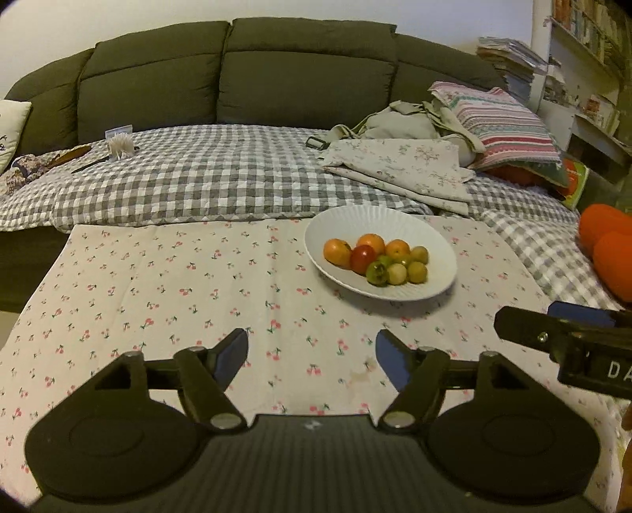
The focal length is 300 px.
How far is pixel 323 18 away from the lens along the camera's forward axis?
0.874 meters

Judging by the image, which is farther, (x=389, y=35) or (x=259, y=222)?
(x=389, y=35)

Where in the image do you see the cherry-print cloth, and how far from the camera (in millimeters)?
(178, 284), 361 millimeters

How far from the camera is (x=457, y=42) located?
3.106ft

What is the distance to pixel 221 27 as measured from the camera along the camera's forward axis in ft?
2.585

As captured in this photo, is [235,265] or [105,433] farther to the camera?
[235,265]

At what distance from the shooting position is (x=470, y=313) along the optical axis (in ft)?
1.149

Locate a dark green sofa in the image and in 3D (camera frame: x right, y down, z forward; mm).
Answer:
[237, 79], at (-250, -622, 822)

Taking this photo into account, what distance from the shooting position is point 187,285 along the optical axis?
361mm

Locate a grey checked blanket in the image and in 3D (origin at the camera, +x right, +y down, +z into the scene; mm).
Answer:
(198, 178), at (-204, -156, 484)

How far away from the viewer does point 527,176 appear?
64.7 centimetres

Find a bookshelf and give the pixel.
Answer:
(585, 59)

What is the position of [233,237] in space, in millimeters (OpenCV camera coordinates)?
(-122, -42, 443)

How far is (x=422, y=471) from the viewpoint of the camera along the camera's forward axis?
0.043 metres

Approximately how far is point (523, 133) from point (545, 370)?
629 millimetres

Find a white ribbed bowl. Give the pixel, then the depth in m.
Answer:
(435, 241), 0.420 m

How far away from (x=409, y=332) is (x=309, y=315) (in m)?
0.120

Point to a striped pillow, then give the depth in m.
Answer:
(502,126), 0.589 m

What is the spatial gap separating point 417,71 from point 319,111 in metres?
0.415

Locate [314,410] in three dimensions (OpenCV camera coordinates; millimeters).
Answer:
(2, 132, 244)

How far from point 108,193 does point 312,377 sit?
486 mm

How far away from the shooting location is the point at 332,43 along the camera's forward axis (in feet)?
2.571

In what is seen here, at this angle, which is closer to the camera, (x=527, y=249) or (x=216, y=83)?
(x=527, y=249)
